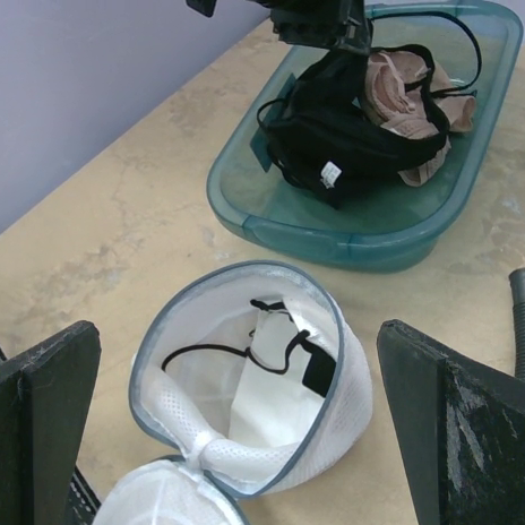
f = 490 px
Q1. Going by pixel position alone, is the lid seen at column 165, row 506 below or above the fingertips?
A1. The lid seen at column 165, row 506 appears below the fingertips in the picture.

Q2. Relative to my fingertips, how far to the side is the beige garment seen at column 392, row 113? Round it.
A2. Approximately 15 cm right.

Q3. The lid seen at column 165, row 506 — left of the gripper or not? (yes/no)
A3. yes

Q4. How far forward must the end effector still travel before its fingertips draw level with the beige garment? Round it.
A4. I'd say 35 cm.

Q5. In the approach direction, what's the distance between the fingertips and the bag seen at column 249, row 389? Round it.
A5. Looks like 11 cm.

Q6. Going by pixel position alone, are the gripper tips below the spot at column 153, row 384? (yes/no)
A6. No.

